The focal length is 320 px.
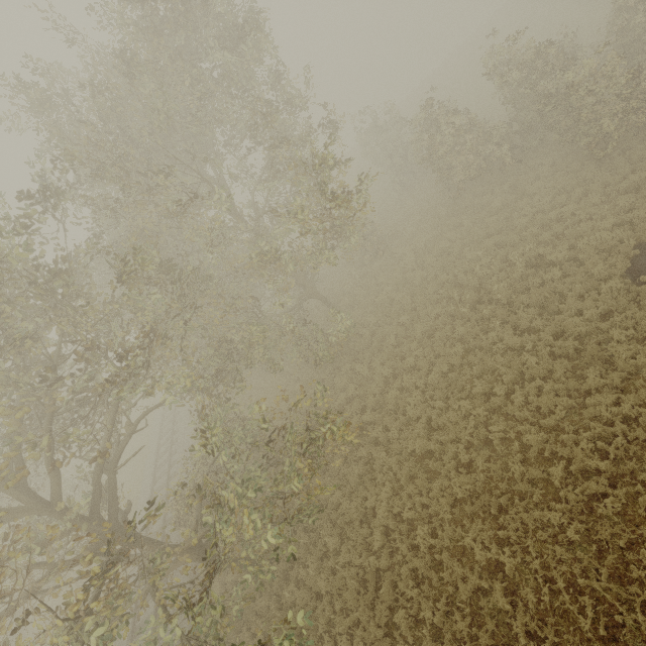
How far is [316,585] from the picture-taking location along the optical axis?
36.7ft

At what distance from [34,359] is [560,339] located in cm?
1776

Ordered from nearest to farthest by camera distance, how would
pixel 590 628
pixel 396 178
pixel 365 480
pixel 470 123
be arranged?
pixel 590 628 < pixel 365 480 < pixel 470 123 < pixel 396 178

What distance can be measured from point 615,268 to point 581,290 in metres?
1.22

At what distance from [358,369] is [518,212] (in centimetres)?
1137

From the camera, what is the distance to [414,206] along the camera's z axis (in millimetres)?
22844

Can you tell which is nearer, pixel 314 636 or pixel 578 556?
pixel 578 556

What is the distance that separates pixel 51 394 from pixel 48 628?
16.3ft

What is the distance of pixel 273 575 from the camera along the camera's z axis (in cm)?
953

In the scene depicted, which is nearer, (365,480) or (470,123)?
(365,480)

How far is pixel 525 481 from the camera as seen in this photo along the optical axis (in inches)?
364

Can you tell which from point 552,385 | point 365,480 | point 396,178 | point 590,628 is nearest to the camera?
point 590,628

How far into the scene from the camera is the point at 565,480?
889cm

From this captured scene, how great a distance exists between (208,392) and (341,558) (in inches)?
295

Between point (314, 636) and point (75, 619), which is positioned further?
point (314, 636)

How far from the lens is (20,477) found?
24.0 ft

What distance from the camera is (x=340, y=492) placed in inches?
510

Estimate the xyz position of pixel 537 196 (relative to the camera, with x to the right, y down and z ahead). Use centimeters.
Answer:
(1055, -623, 1589)

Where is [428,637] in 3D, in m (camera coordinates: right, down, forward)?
(2.85, 8.49, 8.73)

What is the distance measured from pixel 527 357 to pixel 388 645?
31.5ft

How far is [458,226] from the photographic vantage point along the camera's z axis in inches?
740

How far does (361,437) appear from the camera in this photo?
46.2 ft
